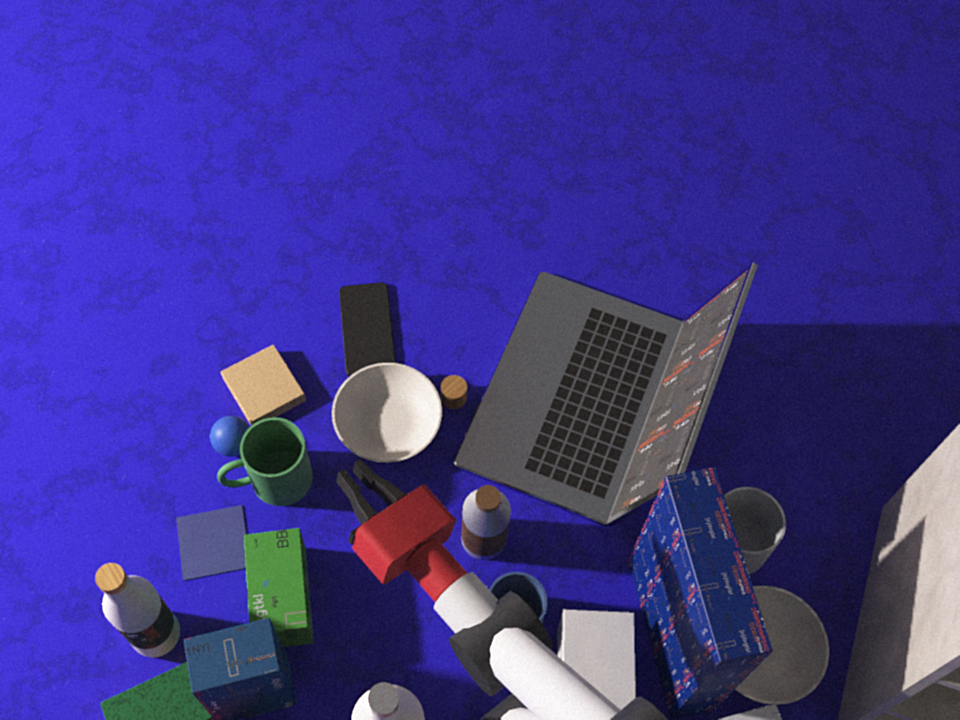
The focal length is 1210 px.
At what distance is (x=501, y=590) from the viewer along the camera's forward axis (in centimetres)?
148.8

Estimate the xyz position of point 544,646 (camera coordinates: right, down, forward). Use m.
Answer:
(0.060, 0.267, 1.131)

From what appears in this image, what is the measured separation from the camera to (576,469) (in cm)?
158.8

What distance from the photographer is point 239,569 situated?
1527 millimetres

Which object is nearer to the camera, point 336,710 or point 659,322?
point 336,710

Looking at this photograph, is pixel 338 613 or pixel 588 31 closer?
pixel 338 613

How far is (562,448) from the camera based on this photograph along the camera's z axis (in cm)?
160.2

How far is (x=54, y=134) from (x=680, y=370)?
1.00 metres

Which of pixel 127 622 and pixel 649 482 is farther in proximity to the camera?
pixel 649 482

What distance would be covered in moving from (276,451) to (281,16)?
0.76 meters

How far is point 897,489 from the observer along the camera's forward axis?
1.60m

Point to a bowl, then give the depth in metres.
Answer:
(386, 412), 1.628 metres

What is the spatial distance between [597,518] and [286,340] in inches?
19.42

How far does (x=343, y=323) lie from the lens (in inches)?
66.29

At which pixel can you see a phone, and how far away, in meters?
[366, 326], 1.683 meters

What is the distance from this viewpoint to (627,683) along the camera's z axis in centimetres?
139.0

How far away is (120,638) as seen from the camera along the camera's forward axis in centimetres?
148.3

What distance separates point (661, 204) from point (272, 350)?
2.012 ft

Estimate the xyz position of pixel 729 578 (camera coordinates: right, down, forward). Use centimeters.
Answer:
(25.5, 22.3, 123.8)
